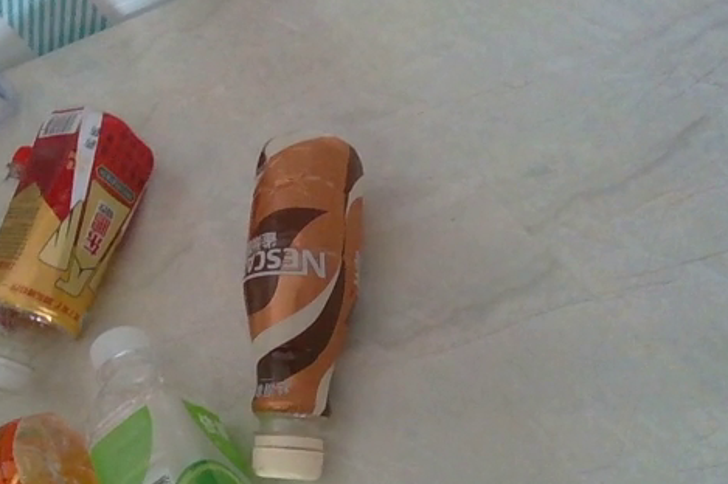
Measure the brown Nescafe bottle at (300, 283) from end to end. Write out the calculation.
Physical size ≈ 16.1 cm
Opposite edges: (281, 478), (315, 137)
Apparent size = sqrt((315 - 281)^2 + (478 - 137)^2) = 343 px
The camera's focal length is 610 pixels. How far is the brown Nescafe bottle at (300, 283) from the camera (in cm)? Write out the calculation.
Depth = focal length * physical size / apparent size = 610 * 16.1 / 343 = 28.6 cm
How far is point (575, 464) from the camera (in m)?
0.246
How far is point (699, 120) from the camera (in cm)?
28.3
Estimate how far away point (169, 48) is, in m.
0.486
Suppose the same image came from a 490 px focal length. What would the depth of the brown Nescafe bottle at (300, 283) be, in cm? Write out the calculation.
Depth = focal length * physical size / apparent size = 490 * 16.1 / 343 = 23.0 cm
